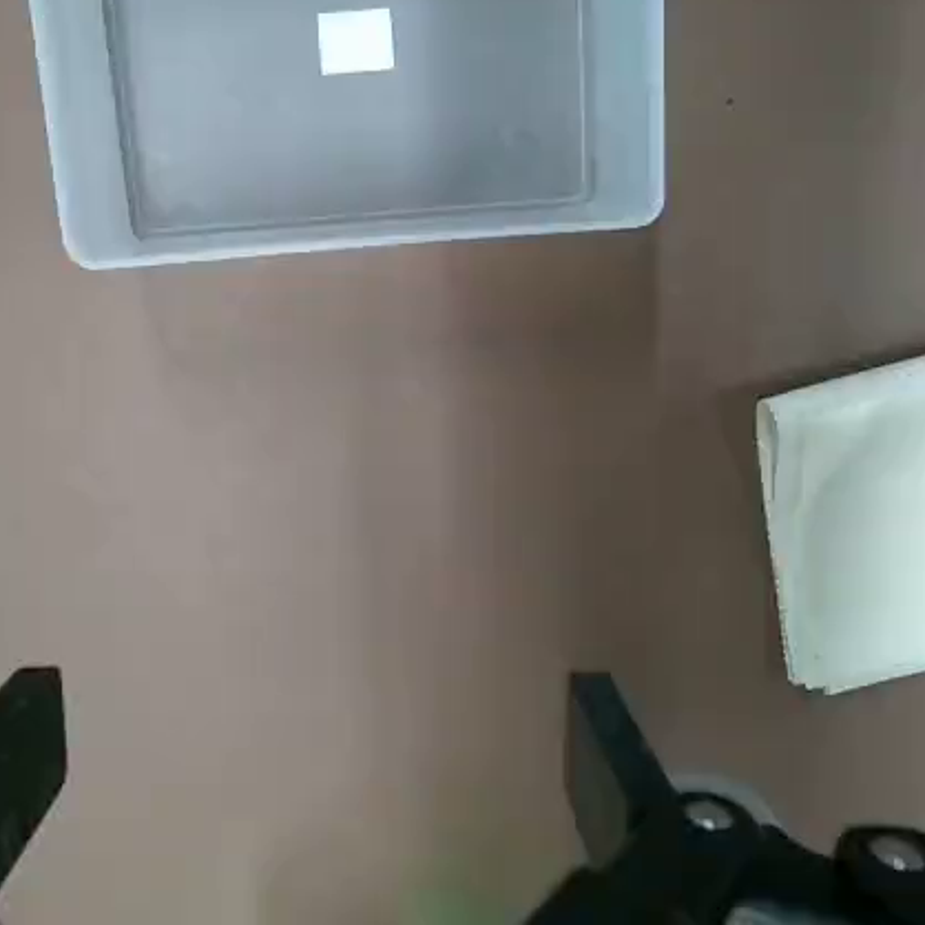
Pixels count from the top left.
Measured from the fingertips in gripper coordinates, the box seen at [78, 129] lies 16 cm to the left, 16 cm up and 35 cm forward.
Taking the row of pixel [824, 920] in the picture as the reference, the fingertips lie above it.
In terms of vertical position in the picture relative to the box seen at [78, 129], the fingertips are further down.
